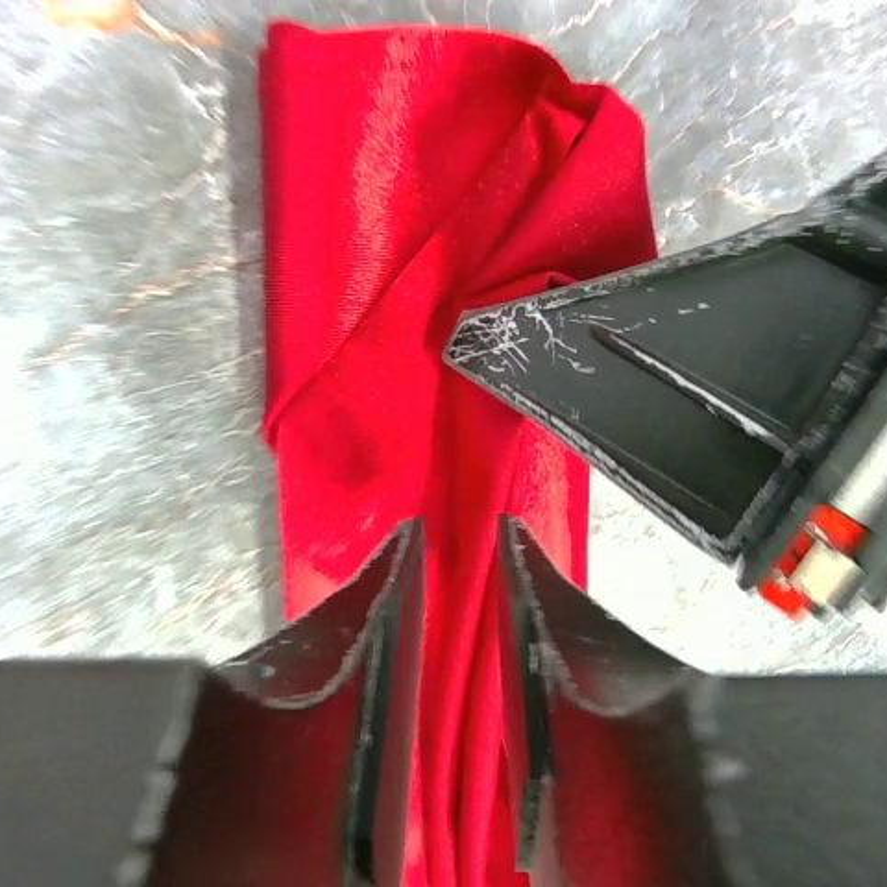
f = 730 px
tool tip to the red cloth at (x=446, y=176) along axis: 0.08 meters
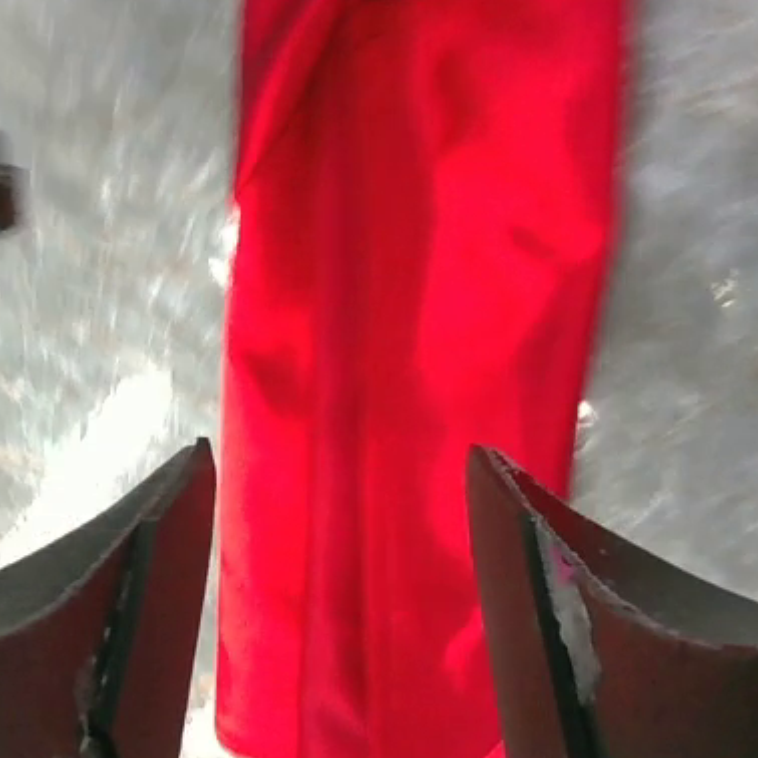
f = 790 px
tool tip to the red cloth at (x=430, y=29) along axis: 0.08 meters
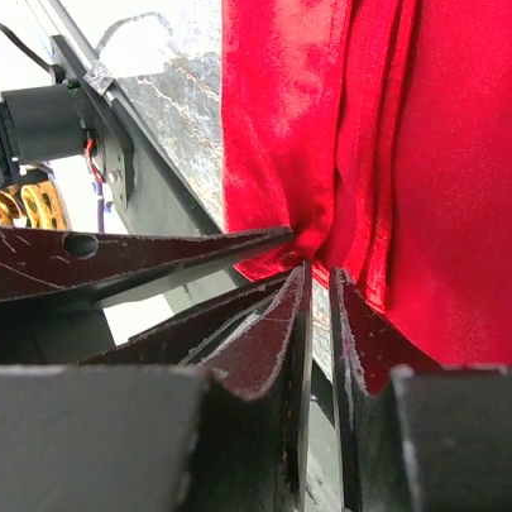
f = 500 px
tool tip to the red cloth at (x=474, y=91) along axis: 0.02 meters
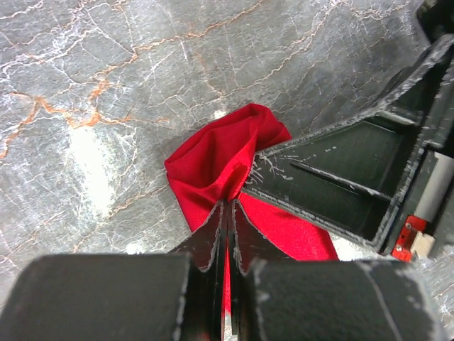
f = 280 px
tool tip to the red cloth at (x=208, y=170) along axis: 0.02 meters
